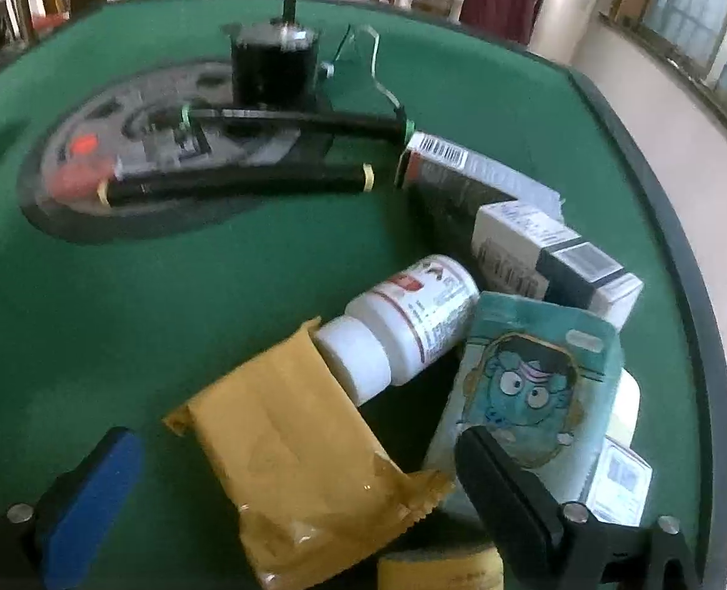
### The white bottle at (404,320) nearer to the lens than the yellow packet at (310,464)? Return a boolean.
false

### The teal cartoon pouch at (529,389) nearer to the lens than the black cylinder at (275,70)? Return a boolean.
true

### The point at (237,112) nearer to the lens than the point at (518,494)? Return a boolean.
false

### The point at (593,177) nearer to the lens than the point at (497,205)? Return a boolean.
false

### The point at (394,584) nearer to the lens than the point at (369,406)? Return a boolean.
true

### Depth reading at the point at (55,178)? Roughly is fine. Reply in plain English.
17 cm or so.

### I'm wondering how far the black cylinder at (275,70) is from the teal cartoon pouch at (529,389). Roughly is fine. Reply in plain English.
Just about 22 cm.

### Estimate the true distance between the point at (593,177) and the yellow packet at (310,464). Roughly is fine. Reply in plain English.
It's about 31 cm.

